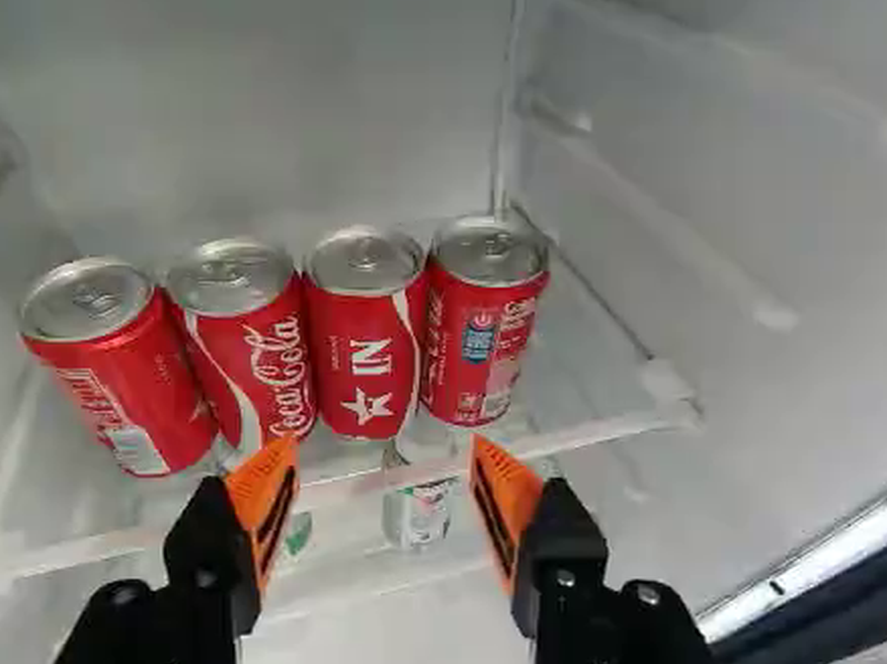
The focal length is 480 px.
### From this photo, how wide is the red can @ <96, 320>, in cm? Leave out the unit.
5.2

### How far away from the viewer does the fridge sit, in cm? Leave out the unit.
22.3

### What would a ruler say the red can @ <96, 320> is, lengthwise, in cm? Leave out the unit.
10.9

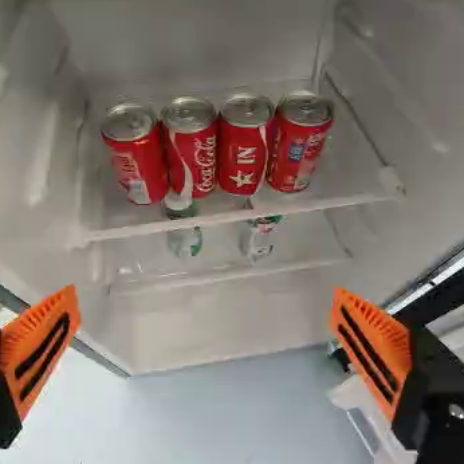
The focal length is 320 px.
### From this photo, how wide is the pale can @ <189, 132>, in cm? Leave out the unit.
5.1

### How far away from the viewer does the red can @ <130, 125> sit, in cm? Leave out the unit.
30.5

### What would a ruler say the pale can @ <189, 132> is, lengthwise, in cm? Leave out the unit.
10.8

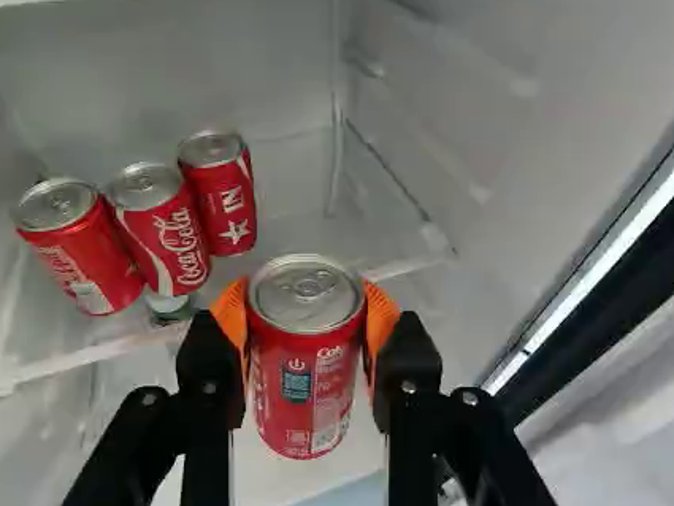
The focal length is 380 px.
### How far away from the viewer does the fridge sit, in cm? Leave out the unit.
24.6

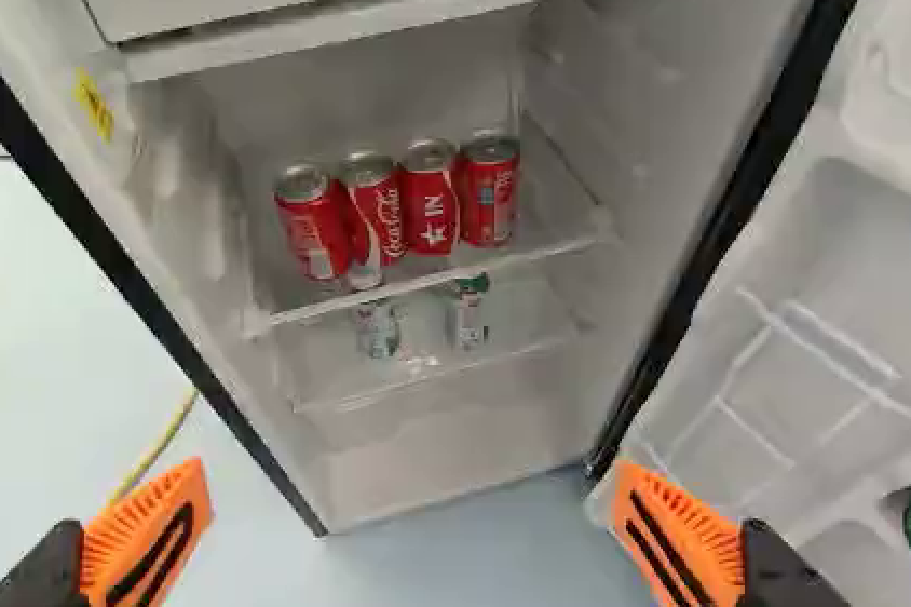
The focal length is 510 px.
### How far away from the viewer does the fridge sit, in cm? Leave out the unit.
31.8

